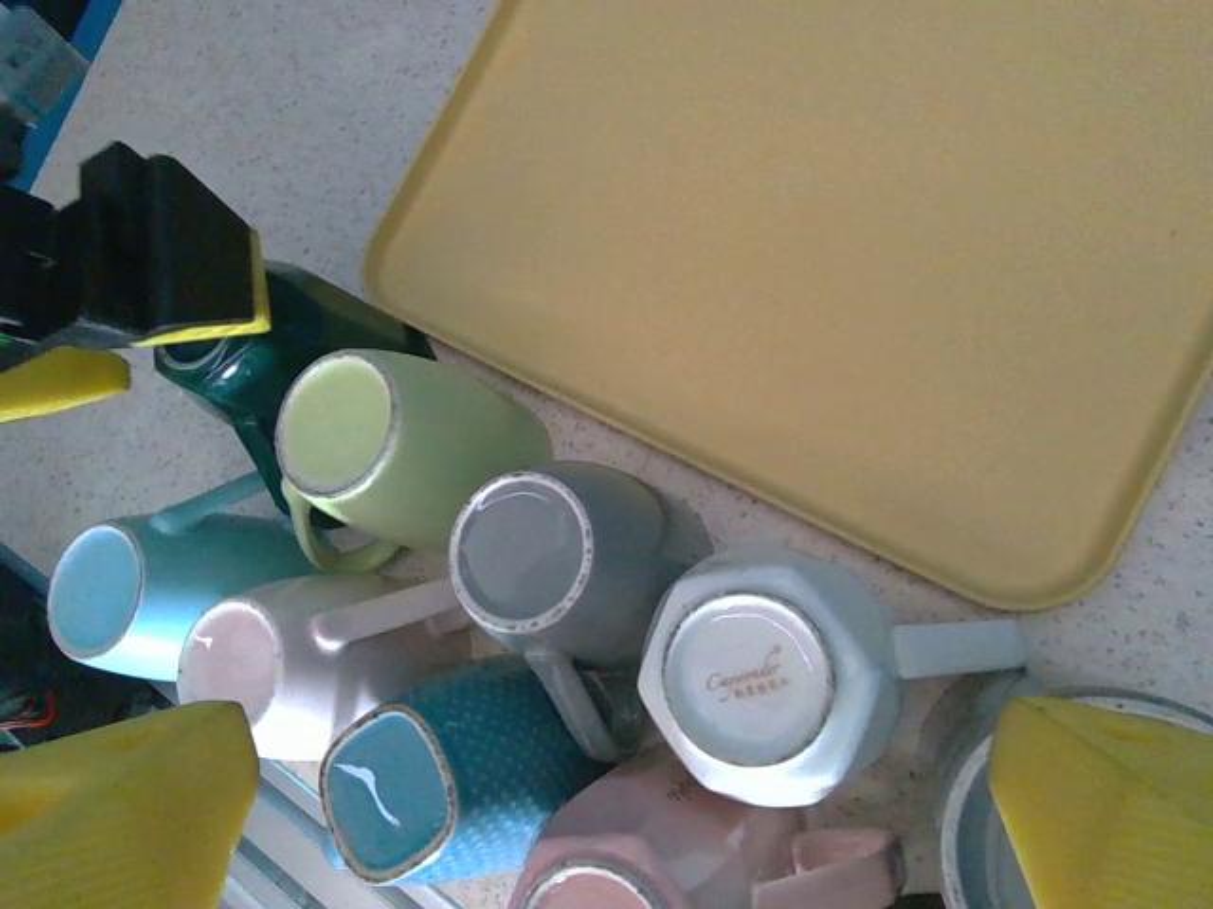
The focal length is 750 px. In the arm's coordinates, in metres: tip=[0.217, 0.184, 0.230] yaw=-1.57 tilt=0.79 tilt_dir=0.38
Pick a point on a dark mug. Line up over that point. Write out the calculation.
Dark mug: at (237, 377)
Where the gripper would land: (770, 696)
Offset right in the image ≈ -0.207 m
Offset up in the image ≈ 0.122 m
Image right, in the arm's axes = (cos(yaw), sin(yaw)) = (cos(-1.57), sin(-1.57)) = (0.001, -1.000)
Image up, in the arm's axes = (-sin(yaw), cos(yaw)) = (1.000, 0.001)
Move = offset right × image right + offset up × image up = -0.207 × (0.001, -1.000) + 0.122 × (1.000, 0.001) = (0.122, 0.207) m
Target = tip + move = (0.217, 0.184) + (0.122, 0.207) = (0.339, 0.391) m
Length of the move = √(0.122² + 0.207²) = 0.240 m
Already lined up (within 0.02 m)? 0.240 ≥ 0.02, so no
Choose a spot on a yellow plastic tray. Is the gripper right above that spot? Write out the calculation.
Yellow plastic tray: at (874, 256)
Where the gripper would land: (770, 696)
Offset right in the image ≈ 0.038 m
Offset up in the image ≈ 0.175 m
Image right, in the arm's axes = (cos(yaw), sin(yaw)) = (cos(-1.57), sin(-1.57)) = (0.001, -1.000)
Image up, in the arm's axes = (-sin(yaw), cos(yaw)) = (1.000, 0.001)
Move = offset right × image right + offset up × image up = 0.038 × (0.001, -1.000) + 0.175 × (1.000, 0.001) = (0.175, -0.038) m
Target = tip + move = (0.217, 0.184) + (0.175, -0.038) = (0.392, 0.146) m
Length of the move = √(0.175² + (-0.038)²) = 0.179 m
Lined up (within 0.02 m)? 0.179 ≥ 0.02, so no
